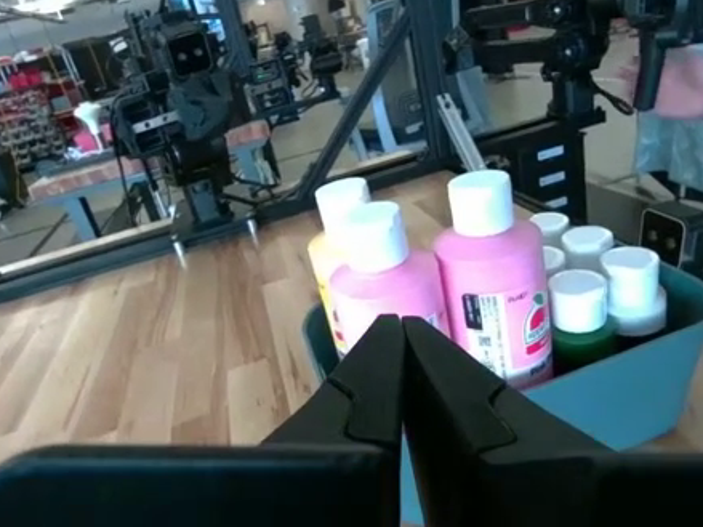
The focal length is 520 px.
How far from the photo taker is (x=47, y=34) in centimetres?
387.7

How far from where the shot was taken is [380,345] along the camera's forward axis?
8.9cm

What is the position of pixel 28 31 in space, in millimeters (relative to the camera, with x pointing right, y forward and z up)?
(-2432, 3855, 1746)

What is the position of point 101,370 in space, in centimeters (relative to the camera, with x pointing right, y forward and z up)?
(-23.4, 48.5, -10.1)

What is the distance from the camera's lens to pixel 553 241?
304 mm

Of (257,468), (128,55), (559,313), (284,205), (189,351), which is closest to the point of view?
(257,468)

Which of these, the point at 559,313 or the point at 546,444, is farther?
the point at 559,313

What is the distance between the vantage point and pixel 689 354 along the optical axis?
0.809 ft

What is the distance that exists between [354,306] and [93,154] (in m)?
1.925

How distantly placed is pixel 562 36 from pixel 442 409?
837 mm

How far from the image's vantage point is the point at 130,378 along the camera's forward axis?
18.18 inches

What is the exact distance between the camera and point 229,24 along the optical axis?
648 mm

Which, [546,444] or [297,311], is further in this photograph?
[297,311]

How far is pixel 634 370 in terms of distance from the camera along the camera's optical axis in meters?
0.241

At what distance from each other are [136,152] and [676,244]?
51.2 cm

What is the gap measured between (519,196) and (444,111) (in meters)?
0.189

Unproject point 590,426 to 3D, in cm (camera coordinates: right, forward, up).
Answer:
(11.6, 25.1, -8.0)

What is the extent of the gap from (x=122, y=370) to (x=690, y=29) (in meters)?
0.603

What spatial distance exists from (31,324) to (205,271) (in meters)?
0.215

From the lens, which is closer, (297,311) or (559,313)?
(559,313)

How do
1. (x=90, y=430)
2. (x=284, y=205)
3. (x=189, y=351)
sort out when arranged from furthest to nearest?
(x=284, y=205) > (x=189, y=351) > (x=90, y=430)

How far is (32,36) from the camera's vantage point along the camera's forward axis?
12.684 feet

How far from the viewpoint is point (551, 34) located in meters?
0.775
